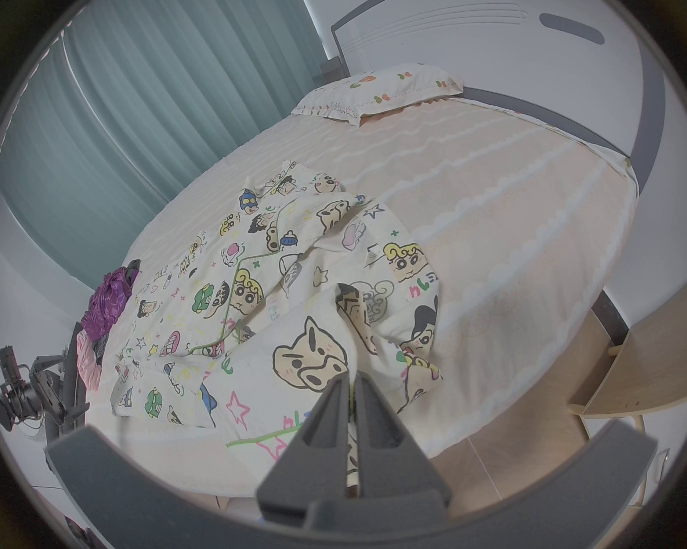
Relative to the camera, pixel (362, 242) sits at a depth of 18.5 centimetres.
Of the two, pixel (448, 159) and pixel (255, 370), the farther is pixel (448, 159).
By my estimate, pixel (438, 151) is 24.7 centimetres from the camera.
The depth of pixel (431, 240) is 16.7 centimetres.
